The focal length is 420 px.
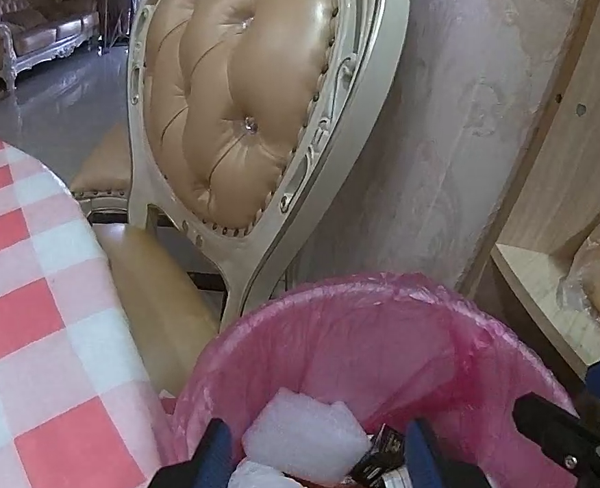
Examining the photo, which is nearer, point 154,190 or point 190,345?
point 190,345

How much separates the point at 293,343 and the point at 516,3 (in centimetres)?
29.3

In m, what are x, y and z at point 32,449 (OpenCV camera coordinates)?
(-0.137, 0.095, 0.162)

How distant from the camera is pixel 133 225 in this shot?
0.79 meters

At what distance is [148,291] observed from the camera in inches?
25.43

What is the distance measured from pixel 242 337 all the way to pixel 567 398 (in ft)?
0.69

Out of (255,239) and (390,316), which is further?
(255,239)

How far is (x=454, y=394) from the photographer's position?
293 millimetres

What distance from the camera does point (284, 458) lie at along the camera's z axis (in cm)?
27.2

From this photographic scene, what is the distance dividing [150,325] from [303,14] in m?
0.46

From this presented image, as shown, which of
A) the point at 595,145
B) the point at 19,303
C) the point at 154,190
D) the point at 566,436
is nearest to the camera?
the point at 566,436

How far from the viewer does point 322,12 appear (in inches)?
15.44

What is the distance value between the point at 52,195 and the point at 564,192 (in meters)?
0.45

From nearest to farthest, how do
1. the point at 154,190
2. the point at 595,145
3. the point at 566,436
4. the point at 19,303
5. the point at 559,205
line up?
the point at 566,436
the point at 19,303
the point at 595,145
the point at 559,205
the point at 154,190

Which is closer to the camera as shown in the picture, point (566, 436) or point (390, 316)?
point (566, 436)

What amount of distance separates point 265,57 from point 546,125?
28.4 centimetres

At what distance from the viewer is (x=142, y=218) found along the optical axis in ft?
2.55

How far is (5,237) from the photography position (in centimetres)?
28.9

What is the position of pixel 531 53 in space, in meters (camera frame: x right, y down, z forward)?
(0.167, -0.152, 0.259)

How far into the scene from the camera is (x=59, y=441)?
169mm

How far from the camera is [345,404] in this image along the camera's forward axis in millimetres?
334

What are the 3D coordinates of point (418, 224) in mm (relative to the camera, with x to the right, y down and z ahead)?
(106, -20, 369)

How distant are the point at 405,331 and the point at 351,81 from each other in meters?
0.22
